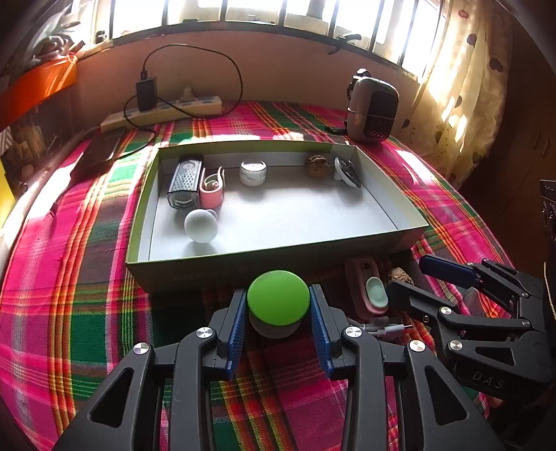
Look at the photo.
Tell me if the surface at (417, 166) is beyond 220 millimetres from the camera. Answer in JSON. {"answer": true}
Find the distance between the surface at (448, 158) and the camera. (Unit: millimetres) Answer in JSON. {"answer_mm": 610}
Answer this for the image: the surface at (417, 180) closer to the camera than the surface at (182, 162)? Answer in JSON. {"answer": false}
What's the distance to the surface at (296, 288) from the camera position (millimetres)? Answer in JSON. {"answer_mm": 109}
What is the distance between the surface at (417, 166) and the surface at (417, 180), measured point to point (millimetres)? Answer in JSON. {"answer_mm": 85}
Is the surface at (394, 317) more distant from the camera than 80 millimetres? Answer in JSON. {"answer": true}
